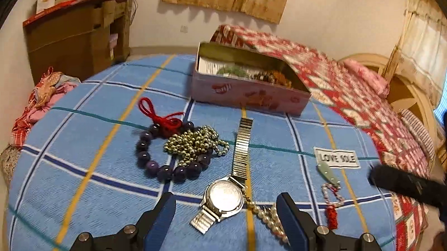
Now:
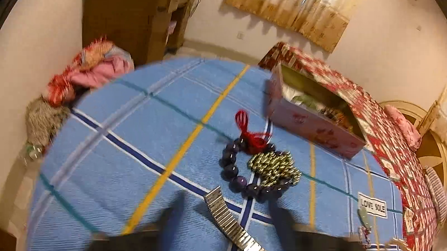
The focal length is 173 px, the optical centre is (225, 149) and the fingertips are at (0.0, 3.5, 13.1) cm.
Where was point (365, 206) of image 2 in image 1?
[327, 160]
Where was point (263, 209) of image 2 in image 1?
[183, 188]
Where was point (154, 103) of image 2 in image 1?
[78, 116]
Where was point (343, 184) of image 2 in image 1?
[290, 143]
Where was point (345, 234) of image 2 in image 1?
[304, 198]
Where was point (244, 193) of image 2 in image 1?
[158, 176]
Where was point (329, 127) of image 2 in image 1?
[259, 88]
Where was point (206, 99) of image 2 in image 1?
[125, 98]
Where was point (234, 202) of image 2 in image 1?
[150, 188]
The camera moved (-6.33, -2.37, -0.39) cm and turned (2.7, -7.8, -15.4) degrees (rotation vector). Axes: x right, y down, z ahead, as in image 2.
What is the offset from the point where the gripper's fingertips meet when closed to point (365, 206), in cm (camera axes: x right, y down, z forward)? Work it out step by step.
In image 1: (327, 160)
Lens distortion: too large to triangulate
Estimated depth ≈ 20.4 cm
Right of the camera ≈ 23.4 cm
Down from the camera ≈ 9.4 cm
From the fingertips = (right, down, depth) - fingertips = (23.4, 9.4, 20.4) - (0.0, 3.5, 13.1) = (23.4, 5.9, 7.3) cm
Would closing now pinch that exact spot? no
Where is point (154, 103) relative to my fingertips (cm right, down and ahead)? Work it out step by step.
In image 1: (78, 116)
Lens distortion: too large to triangulate
Estimated depth ≈ 18.8 cm
Right of the camera ≈ -8.4 cm
Down from the camera ≈ -5.6 cm
From the fingertips = (right, down, depth) - fingertips = (-8.4, -5.6, 18.8) - (0.0, 3.5, 13.1) = (-8.4, -9.1, 5.7) cm
Would closing now pinch that exact spot? no
